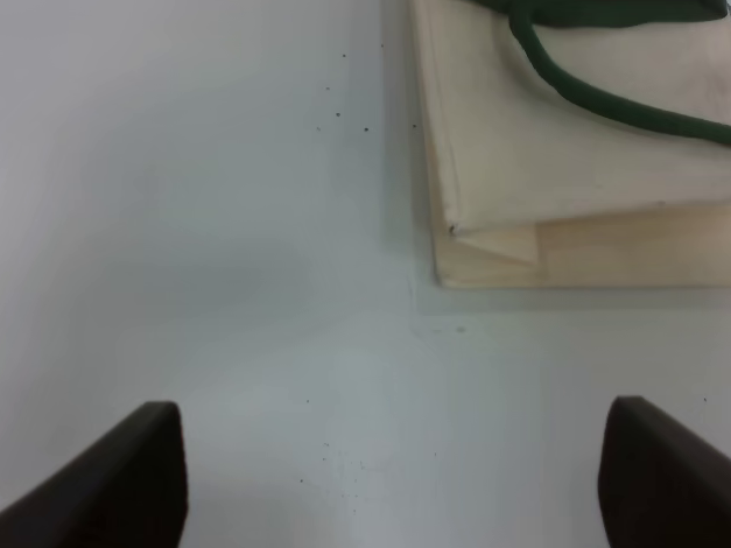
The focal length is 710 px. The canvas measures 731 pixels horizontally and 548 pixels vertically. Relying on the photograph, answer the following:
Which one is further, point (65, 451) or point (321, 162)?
point (321, 162)

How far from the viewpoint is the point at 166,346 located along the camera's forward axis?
15.57 inches

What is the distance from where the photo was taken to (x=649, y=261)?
421 mm

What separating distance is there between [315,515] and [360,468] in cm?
3.2

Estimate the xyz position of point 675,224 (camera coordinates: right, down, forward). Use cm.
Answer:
(18.8, -3.0, 43.3)

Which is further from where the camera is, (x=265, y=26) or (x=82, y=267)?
(x=265, y=26)

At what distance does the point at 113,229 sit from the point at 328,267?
13.4 cm

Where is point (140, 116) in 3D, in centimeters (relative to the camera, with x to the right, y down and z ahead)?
(-15.4, -10.8, 48.7)

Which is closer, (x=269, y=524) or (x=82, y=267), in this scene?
(x=269, y=524)

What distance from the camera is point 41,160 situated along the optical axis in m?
0.463

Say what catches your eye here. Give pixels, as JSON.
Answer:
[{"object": "bag", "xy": [554, 157]}]

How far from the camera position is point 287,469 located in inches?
14.17

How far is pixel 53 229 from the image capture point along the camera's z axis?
436 mm

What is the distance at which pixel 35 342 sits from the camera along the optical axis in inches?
15.59

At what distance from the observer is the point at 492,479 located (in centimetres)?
35.8

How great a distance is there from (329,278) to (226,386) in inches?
3.42

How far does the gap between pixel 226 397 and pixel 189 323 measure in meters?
0.051

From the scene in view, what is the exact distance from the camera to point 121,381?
1.260 feet
